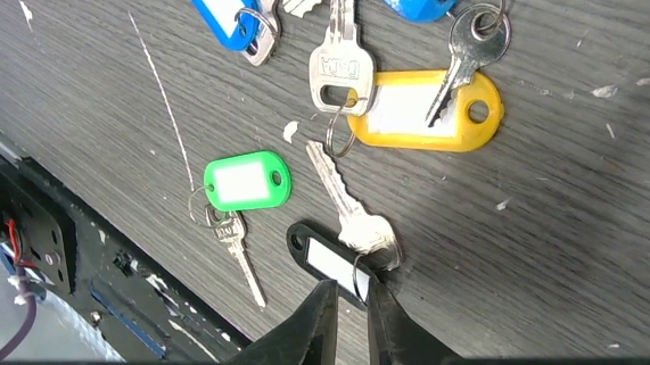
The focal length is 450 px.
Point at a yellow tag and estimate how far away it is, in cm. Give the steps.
Location: (393, 124)
Edge pixels: (424, 149), (427, 71)
Apparent span = sqrt((427 - 424)^2 + (149 - 71)^2) = 78 px
Physical span ≈ 2.1 cm
Distance = focal length * physical span / apparent span = 450 * 2.1 / 78 = 12.1 cm
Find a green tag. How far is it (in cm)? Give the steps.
Location: (252, 181)
Edge pixels: (244, 155), (250, 209)
Apparent span = sqrt((250 - 244)^2 + (209 - 155)^2) = 54 px
Physical span ≈ 2.2 cm
Distance = focal length * physical span / apparent span = 450 * 2.2 / 54 = 18.3 cm
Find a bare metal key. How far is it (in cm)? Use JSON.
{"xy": [231, 232], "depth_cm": 19.8}
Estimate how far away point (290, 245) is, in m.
0.177
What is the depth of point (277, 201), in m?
0.172
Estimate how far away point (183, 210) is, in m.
0.217
